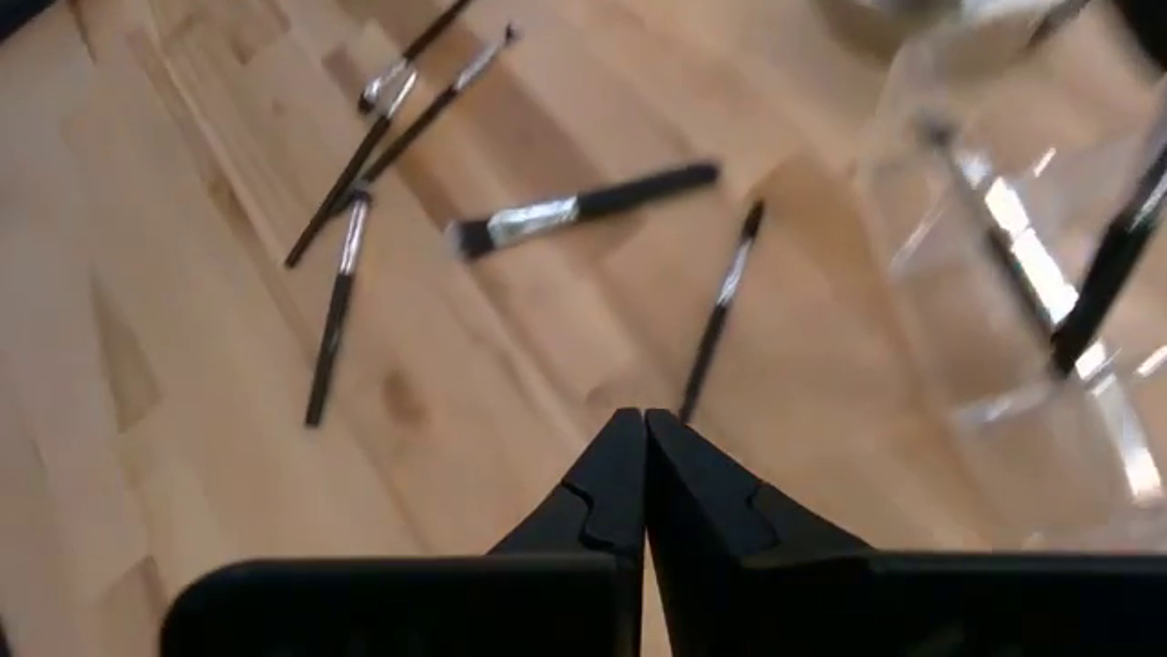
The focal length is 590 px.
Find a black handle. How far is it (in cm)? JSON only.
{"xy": [613, 199], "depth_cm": 29.9}
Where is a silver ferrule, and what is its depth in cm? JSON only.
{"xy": [520, 221], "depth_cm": 30.7}
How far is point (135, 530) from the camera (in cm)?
31.0
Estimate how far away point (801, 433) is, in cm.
25.3
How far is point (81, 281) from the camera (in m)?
0.365
